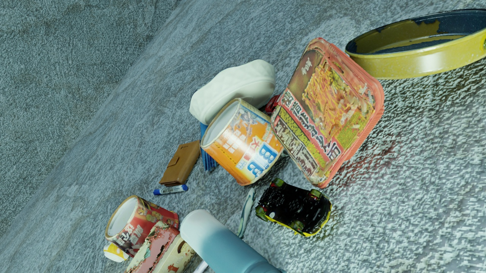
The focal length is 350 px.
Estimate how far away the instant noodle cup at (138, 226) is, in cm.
77.2
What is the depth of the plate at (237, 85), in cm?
75.6
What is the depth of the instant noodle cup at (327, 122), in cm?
52.9
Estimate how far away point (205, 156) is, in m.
0.825
